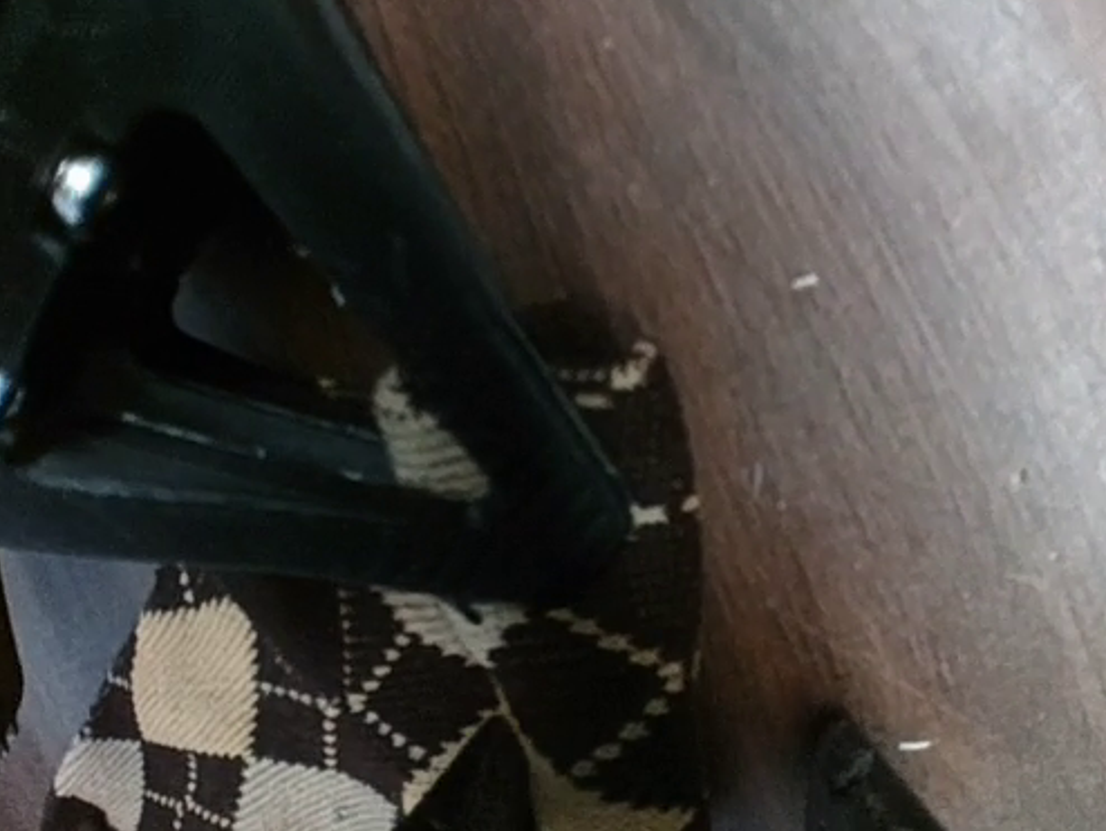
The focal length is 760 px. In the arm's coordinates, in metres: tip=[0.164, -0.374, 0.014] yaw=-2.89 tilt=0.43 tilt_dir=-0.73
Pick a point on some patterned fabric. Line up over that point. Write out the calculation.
Patterned fabric: at (283, 729)
Going straight down, the gripper lands at: (672, 756)
Offset right in the image ≈ -0.065 m
Offset up in the image ≈ -0.008 m, after correcting for the viewing angle (in raw pixels, the point is above the landing spot)
Image right, in the arm's axes = (cos(yaw), sin(yaw)) = (cos(-2.89), sin(-2.89)) = (-0.969, -0.249)
Image up, in the arm's axes = (-sin(yaw), cos(yaw)) = (0.249, -0.969)
Move = offset right * image right + offset up * image up = -0.065 * (-0.969, -0.249) + (-0.008) * (0.249, -0.969) = (0.061, 0.024) m
New position = tip + move = (0.164, -0.374) + (0.061, 0.024) = (0.225, -0.350) m
Distance to move = sqrt(0.061^2 + 0.024^2) = 0.066 m
Lined up before moving (within 0.02 m)? 0.066 >= 0.02, so no
